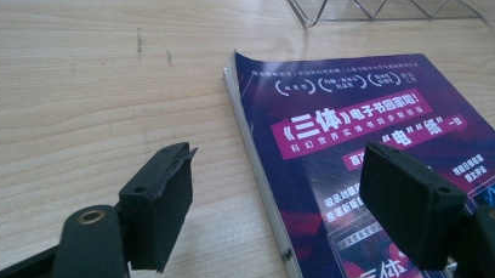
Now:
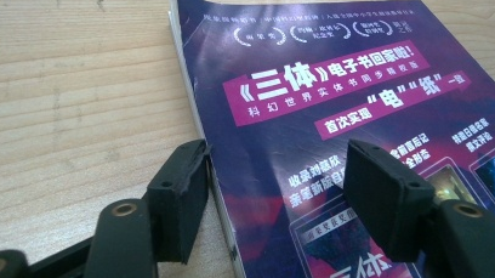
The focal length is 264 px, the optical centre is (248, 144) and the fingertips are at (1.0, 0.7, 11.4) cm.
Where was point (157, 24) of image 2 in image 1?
[213, 77]
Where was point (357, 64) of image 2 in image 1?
[373, 110]
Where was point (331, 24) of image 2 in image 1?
[350, 76]
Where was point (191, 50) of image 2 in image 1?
[246, 100]
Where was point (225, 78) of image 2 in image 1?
[272, 121]
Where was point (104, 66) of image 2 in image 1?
[177, 110]
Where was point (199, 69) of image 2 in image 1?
[253, 115]
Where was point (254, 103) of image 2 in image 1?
[295, 142]
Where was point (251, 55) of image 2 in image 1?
[290, 103]
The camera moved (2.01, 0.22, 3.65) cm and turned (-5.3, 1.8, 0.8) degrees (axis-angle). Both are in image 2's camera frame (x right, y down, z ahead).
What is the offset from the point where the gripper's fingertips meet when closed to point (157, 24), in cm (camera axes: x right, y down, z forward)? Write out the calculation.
Same point in image 1: (213, 77)
Lens distortion: small
Without the rotation = (213, 77) rotated by (5.3, -1.8, -0.8) degrees = (202, 50)
Disparity in x = 202 - 157 = 45 px
Pixels from centre = 202 - 248 = -46 px
Depth = (focal length * move right - pixels from centre * move ahead) / disparity = (264 * 2.01 - (-46) * 3.65) / 45 = (530.64 - (-167.9)) / 45 = 698.54 / 45 = 15.5 cm
Right of the camera = (x - centre x) * depth / focal length = (157 - 248) * 15.5 / 264 = -5.3 cm
Down from the camera = (y - centre y) * depth / focal length = (24 - 144) * 15.5 / 264 = -7.0 cm
Offset = (right, down, depth) - fingertips = (-5.3, -7.0, 15.5) - (1.0, 0.7, 11.4) = (-6.3, -7.7, 4.1) cm
If I closed now, would that point be between the fingertips? no
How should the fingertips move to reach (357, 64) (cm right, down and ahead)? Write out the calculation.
Same point in image 1: (373, 110)
Lens distortion: small
Without the rotation = (373, 110) rotated by (5.3, -1.8, -0.8) degrees = (364, 84)
Disparity in y = 84 - 64 = 20 px
Pixels from centre = 84 - 144 = -60 px
Depth = (focal length * move down - pixels from centre * move ahead) / disparity = (264 * 0.22 - (-60) * 3.65) / 20 = (58.08 - (-219)) / 20 = 277.08 / 20 = 13.9 cm
Right of the camera = (x - centre x) * depth / focal length = (357 - 248) * 13.9 / 264 = 5.7 cm
Down from the camera = (y - centre y) * depth / focal length = (64 - 144) * 13.9 / 264 = -4.2 cm
Offset = (right, down, depth) - fingertips = (5.7, -4.2, 13.9) - (1.0, 0.7, 11.4) = (4.7, -4.9, 2.5) cm
If I closed now, would that point be between the fingertips? no
